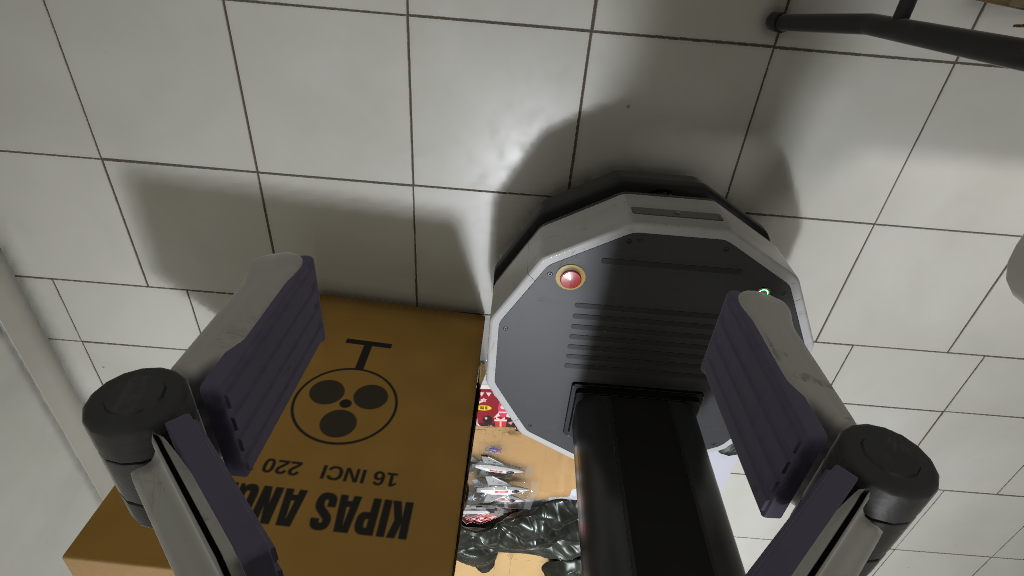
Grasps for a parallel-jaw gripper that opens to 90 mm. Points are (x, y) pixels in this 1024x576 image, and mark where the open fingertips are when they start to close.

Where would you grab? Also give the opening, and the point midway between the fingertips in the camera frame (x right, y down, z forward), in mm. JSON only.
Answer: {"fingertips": [[553, 279], [589, 276]], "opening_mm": 57, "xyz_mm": [93, -15, 869]}

